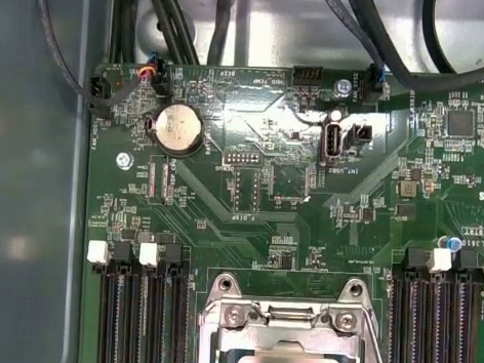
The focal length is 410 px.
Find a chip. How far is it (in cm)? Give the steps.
Position in the image: (460, 120)
Endpoints: (447, 123), (474, 123)
Size in pixels = 474 - 447 = 27 px
Real size ≈ 1.1 cm
Depth = focal length · real size / size in pixels = 410 · 1.1 / 27 = 16.7 cm
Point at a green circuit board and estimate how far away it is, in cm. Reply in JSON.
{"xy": [255, 207], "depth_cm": 17.7}
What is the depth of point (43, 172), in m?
0.149
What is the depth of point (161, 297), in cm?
17.3
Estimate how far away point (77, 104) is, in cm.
17.2
